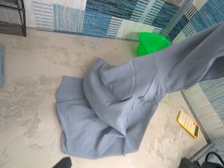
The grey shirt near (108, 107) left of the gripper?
yes
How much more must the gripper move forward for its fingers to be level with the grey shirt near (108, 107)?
10.6 inches
